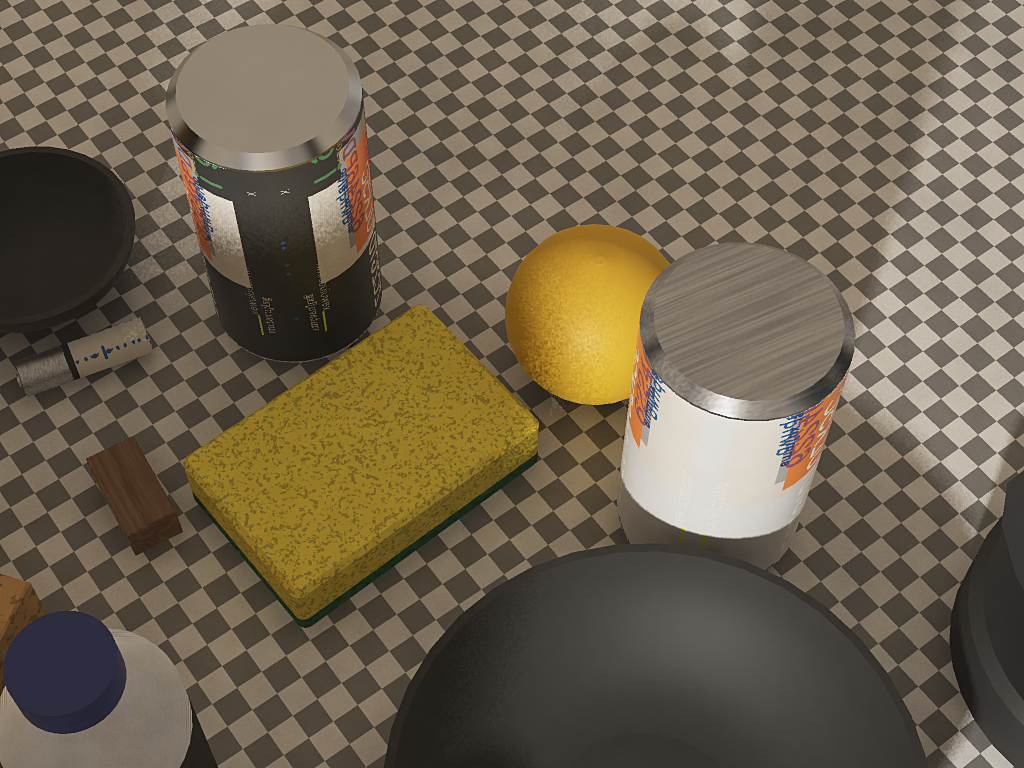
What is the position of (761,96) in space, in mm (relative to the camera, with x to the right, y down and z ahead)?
(108, -125, 714)

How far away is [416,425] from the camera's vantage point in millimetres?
591

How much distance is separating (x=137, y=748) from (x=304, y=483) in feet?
0.47

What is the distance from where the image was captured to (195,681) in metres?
0.57

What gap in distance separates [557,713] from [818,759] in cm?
8.7

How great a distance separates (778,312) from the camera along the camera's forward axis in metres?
0.50

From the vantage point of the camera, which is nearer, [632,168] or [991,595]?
[991,595]

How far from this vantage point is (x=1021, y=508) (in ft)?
1.60

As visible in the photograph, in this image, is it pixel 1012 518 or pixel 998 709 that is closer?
pixel 1012 518

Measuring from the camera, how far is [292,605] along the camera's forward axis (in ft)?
1.85

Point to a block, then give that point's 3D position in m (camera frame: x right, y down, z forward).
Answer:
(134, 495), at (-0.135, 0.040, 0.588)

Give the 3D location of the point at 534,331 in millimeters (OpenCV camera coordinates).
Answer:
(8, -19, 587)

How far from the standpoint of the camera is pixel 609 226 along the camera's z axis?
1.973ft

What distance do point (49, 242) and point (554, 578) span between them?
263mm

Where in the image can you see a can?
(731, 400)

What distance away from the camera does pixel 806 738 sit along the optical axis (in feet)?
1.78

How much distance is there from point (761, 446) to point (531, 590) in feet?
0.31

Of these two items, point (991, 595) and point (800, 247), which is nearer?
point (991, 595)

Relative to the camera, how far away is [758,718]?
0.55 m
